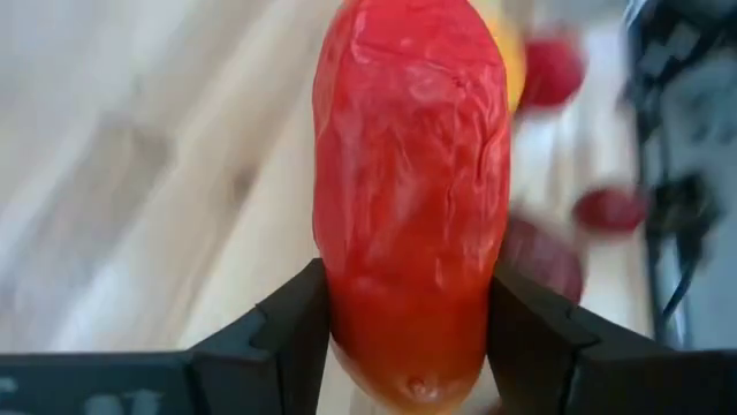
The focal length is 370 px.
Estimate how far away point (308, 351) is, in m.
0.076
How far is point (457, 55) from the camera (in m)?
0.083
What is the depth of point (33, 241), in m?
0.162
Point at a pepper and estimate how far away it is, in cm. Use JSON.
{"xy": [410, 110], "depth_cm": 8.1}
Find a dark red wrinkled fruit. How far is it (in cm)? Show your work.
Pixel: (610, 209)
Endpoints: (609, 188), (609, 233)
Span in pixels = 233 − 188 = 45 px
Actual span ≈ 3.4 cm
Depth = focal length × actual span / span in pixels = 370 × 3.4 / 45 = 28.0 cm
